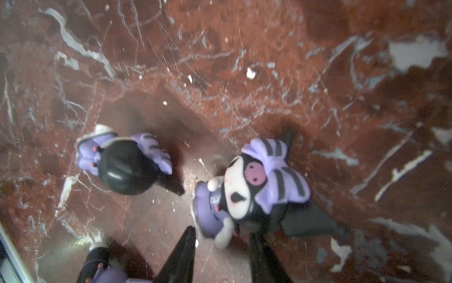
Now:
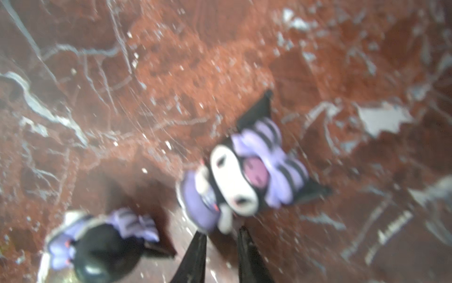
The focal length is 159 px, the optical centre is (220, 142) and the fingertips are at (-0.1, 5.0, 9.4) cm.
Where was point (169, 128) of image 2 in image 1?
[193, 62]
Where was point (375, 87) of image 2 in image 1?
[412, 20]
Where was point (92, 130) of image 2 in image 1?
[119, 64]
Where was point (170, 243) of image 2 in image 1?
[180, 181]
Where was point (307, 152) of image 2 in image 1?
[328, 86]
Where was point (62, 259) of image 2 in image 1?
[88, 162]
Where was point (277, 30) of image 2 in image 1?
out of view
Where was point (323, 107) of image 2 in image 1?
[352, 42]
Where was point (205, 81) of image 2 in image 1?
[233, 15]
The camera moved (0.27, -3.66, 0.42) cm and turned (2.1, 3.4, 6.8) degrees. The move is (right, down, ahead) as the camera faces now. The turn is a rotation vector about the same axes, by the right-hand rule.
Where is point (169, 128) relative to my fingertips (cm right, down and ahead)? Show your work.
In image 1: (193, 62)
Lens distortion: small, but non-square pixels can throw off triangulation
Depth by eye ≈ 10.8 cm
Right of the camera = (x - centre x) × depth / focal length = (169 - 220) × 10.8 / 159 = -3.5 cm
Down from the camera = (y - centre y) × depth / focal length = (128 - 142) × 10.8 / 159 = -1.0 cm
From the fingertips = (right, down, depth) - fingertips = (-3.5, -1.0, 10.8) - (-0.1, 5.0, 9.4) = (-3.4, -6.0, 1.4) cm
Between the fingers? no
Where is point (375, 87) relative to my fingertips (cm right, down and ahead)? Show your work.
In image 1: (412, 20)
Lens distortion: small
Corrected for the turn = (412, 20) rotated by (-2.1, -3.4, -6.8) degrees = (372, 17)
Shift in y = 17 - 87 = -70 px
Pixels from centre = 17 - 142 = -125 px
Depth = (focal length × move down - pixels from centre × move ahead) / shift = (159 × (-3.66) - (-125) × 0.42) / (-70) = (-581.94 - (-52.5)) / (-70) = -529.44 / (-70) = 7.6 cm
Right of the camera = (x - centre x) × depth / focal length = (375 - 220) × 7.6 / 159 = 7.4 cm
Down from the camera = (y - centre y) × depth / focal length = (87 - 142) × 7.6 / 159 = -2.6 cm
From the fingertips = (right, down, depth) - fingertips = (7.4, -2.6, 7.6) - (-0.1, 5.0, 9.4) = (7.5, -7.6, -1.8) cm
Between the fingers? no
